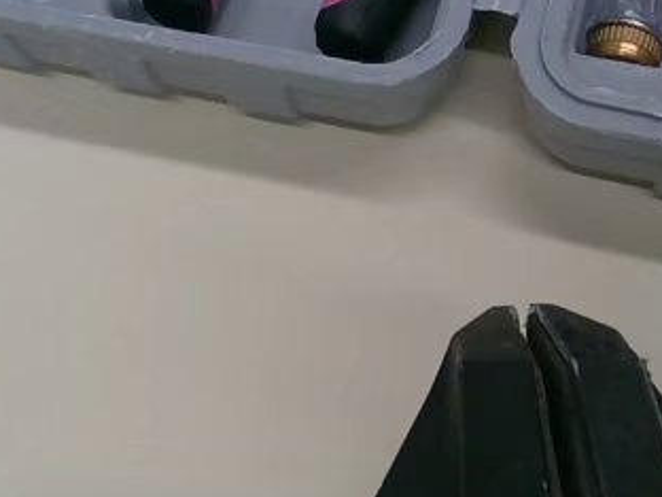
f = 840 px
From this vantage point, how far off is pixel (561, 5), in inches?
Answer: ~5.0 in
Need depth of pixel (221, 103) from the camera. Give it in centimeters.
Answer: ~15.6 cm
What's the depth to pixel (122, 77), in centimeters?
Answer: ~15.2 cm
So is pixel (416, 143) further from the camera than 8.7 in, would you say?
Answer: no
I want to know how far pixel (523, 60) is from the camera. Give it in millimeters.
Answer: ~125 mm
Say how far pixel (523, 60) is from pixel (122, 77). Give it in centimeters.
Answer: ~7.1 cm
